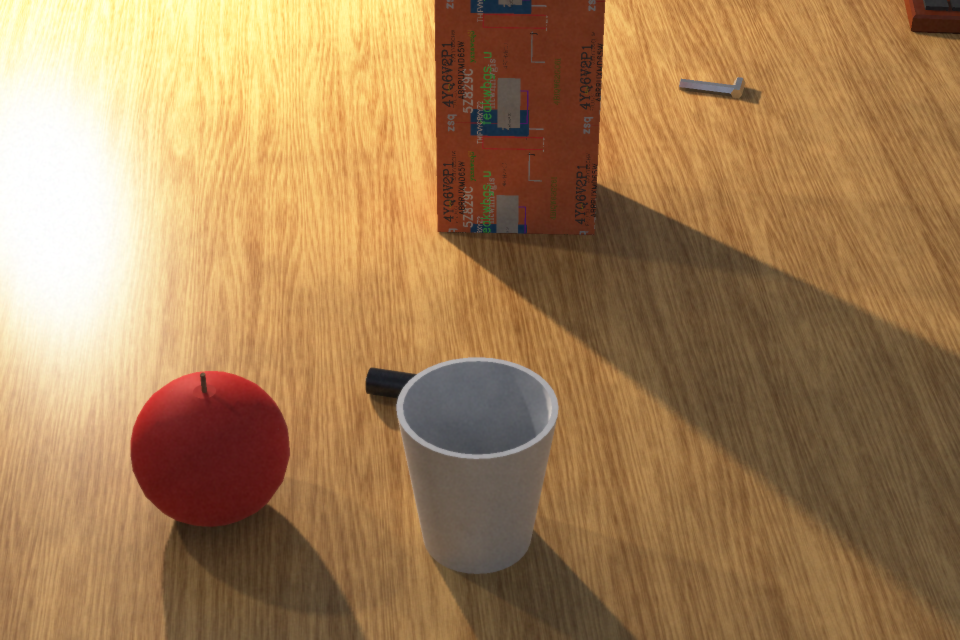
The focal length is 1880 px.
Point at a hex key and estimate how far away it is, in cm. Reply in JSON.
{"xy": [714, 87], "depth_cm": 125.8}
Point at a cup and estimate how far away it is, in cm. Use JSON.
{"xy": [477, 490], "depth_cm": 84.7}
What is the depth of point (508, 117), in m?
1.077
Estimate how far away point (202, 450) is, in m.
0.870
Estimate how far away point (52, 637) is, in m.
0.854
